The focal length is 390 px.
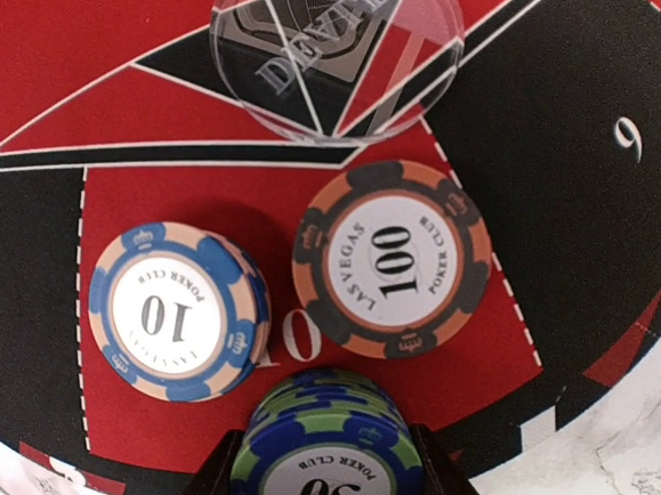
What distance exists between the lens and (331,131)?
8.7cm

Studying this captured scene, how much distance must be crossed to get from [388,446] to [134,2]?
0.423 feet

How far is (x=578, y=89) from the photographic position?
0.293ft

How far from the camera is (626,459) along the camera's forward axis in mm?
101

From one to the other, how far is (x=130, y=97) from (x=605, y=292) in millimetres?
142

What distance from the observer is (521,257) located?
0.093 metres

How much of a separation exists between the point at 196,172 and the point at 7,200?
0.218 feet

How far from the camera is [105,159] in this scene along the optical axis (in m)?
0.091

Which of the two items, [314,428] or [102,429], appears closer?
[314,428]

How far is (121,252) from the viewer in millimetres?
76

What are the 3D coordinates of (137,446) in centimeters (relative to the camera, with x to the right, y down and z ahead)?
(-5.7, 6.0, 9.7)

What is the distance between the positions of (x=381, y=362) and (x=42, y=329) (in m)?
0.099

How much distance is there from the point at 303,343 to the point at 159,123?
2.62 inches

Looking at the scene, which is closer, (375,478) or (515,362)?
(375,478)

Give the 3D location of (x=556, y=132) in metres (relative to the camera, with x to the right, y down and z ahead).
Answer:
(0.060, -0.030, 0.090)

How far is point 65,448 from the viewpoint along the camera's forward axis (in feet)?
0.322

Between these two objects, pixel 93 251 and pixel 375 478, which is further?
pixel 93 251

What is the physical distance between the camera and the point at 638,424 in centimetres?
10.0

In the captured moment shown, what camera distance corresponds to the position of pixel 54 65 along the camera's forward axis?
8.9 centimetres

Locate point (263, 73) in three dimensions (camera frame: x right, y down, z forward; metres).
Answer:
(-0.015, -0.040, 0.083)

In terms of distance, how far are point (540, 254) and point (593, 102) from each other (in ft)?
0.156
